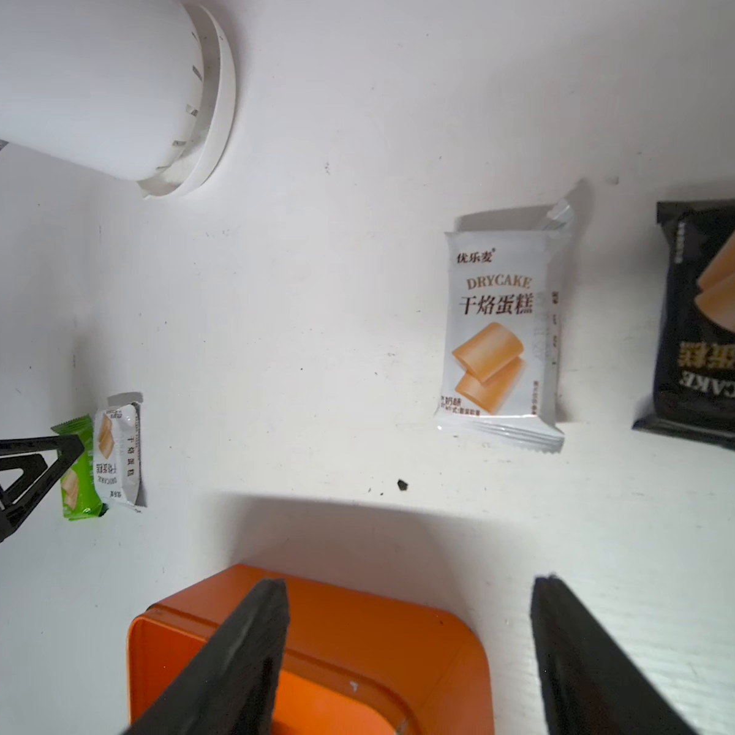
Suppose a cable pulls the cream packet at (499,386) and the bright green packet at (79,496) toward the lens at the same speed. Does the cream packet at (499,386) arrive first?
yes
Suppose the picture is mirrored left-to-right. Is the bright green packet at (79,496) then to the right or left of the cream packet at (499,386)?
right
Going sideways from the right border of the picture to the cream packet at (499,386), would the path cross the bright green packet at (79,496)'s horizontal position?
no
